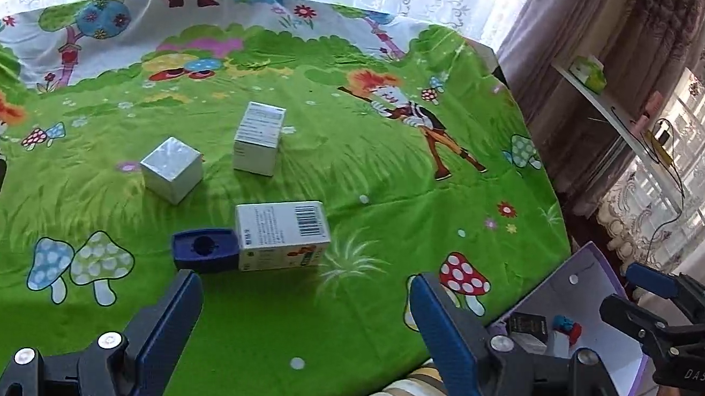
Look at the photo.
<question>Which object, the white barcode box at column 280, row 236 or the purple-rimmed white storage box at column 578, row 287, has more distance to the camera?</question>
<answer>The purple-rimmed white storage box.</answer>
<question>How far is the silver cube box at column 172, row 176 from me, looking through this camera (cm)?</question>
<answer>26.1 cm.</answer>
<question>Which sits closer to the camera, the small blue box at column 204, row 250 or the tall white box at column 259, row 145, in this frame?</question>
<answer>The small blue box.</answer>
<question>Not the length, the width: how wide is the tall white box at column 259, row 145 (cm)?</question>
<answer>4.2 cm.</answer>
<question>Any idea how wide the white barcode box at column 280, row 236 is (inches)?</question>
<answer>2.7 in.</answer>
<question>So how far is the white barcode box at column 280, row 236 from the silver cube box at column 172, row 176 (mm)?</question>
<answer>106 mm.</answer>
